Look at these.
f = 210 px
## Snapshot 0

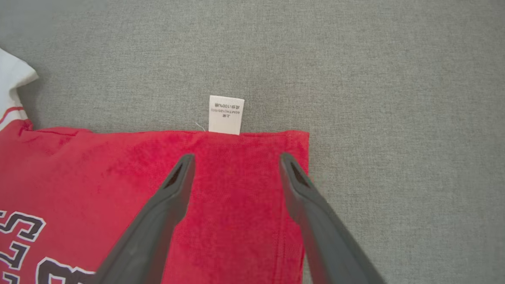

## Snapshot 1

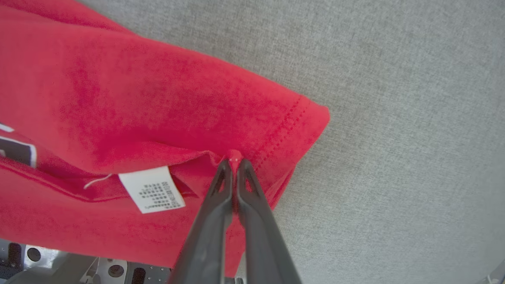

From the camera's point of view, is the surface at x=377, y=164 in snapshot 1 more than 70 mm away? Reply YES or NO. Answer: YES
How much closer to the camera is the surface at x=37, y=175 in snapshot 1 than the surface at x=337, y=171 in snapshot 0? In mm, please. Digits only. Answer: 65
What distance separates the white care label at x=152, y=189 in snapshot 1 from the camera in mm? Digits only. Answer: 106
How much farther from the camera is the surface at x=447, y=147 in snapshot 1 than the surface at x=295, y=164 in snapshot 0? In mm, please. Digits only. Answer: 55
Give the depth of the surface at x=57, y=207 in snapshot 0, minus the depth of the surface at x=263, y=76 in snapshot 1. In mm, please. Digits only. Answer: 55
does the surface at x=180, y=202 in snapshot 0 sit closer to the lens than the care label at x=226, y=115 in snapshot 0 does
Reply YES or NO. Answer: YES
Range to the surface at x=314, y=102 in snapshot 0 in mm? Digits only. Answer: 179
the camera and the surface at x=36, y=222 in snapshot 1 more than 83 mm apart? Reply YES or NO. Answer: YES
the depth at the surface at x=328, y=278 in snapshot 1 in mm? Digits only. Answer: 179
